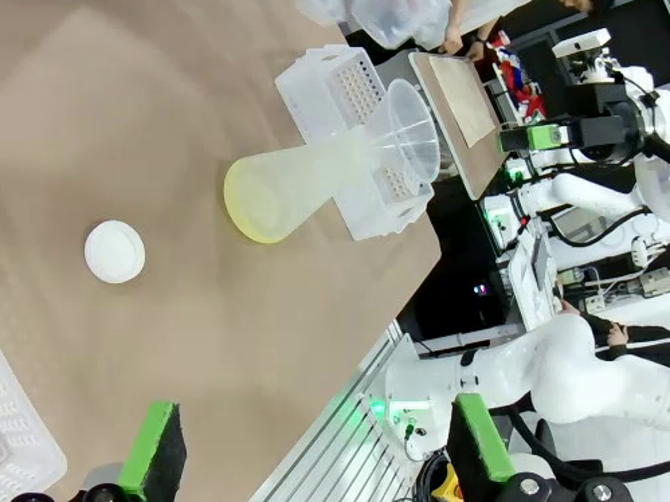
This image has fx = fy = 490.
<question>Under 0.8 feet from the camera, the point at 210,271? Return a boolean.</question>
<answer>false</answer>
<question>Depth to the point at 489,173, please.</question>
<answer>Depth: 6.9 feet.</answer>
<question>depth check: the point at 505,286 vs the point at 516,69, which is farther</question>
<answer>the point at 516,69</answer>
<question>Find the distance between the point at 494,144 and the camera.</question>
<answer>7.8 feet.</answer>
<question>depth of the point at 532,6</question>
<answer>13.3 feet, roughly.</answer>
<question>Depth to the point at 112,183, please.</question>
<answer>Roughly 1.3 feet from the viewpoint.</answer>
